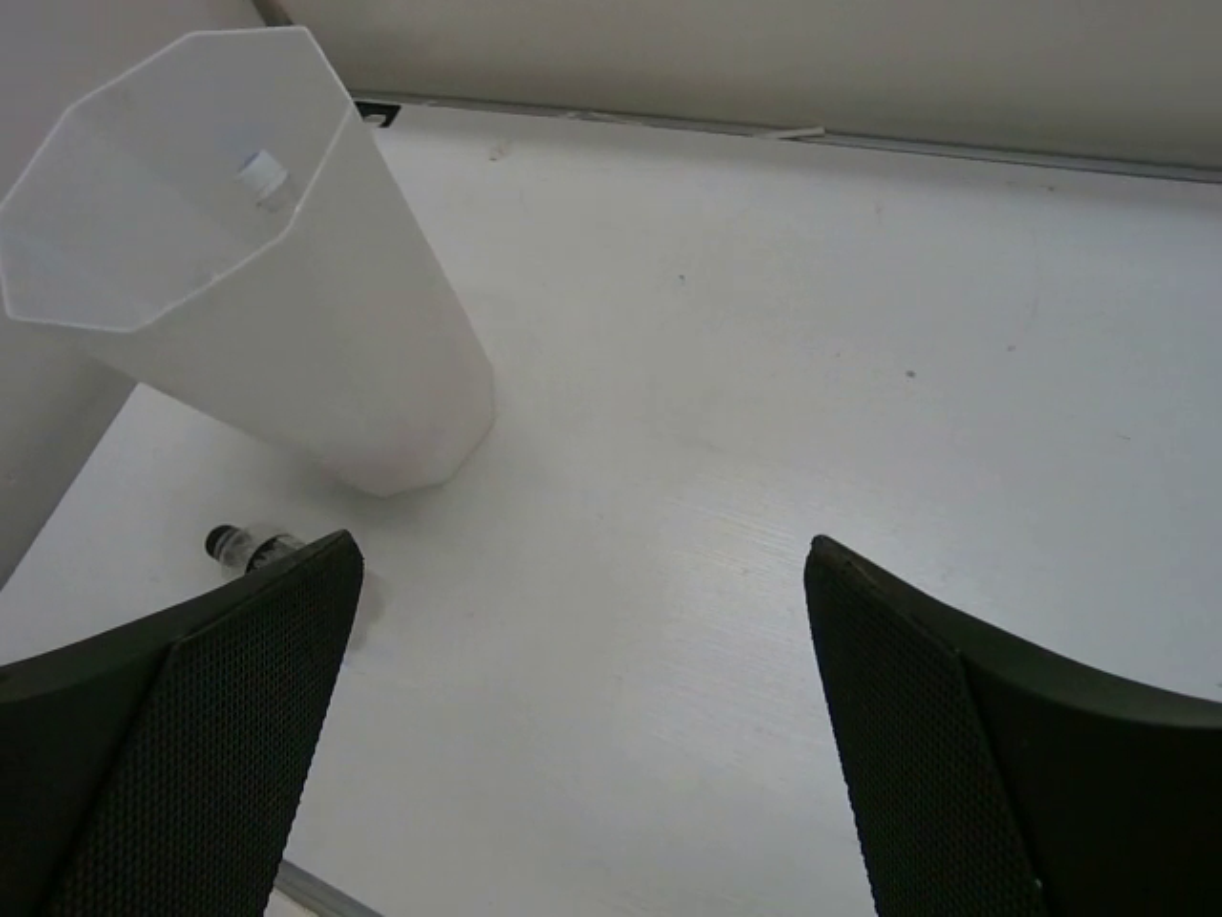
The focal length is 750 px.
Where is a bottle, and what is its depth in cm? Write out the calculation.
Pixel: (249, 549)
Edges: (214, 558), (278, 529)
Apparent size = sqrt((278 - 214)^2 + (558 - 529)^2) = 70 px
True size ≈ 5.6 cm
Depth = focal length * true size / apparent size = 750 * 5.6 / 70 = 60.0 cm
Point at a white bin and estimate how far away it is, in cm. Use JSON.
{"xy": [210, 228], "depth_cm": 52.5}
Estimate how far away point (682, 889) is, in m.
0.45
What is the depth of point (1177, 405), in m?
0.51
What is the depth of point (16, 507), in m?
0.72
